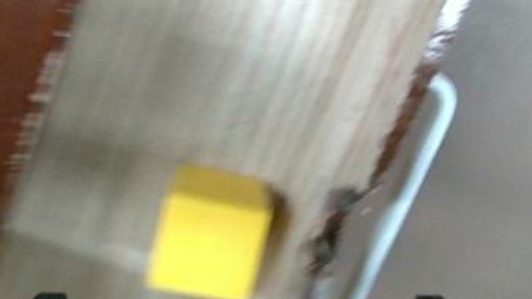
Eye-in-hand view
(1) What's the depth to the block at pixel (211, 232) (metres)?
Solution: 0.288 metres
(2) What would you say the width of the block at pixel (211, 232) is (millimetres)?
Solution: 53 millimetres
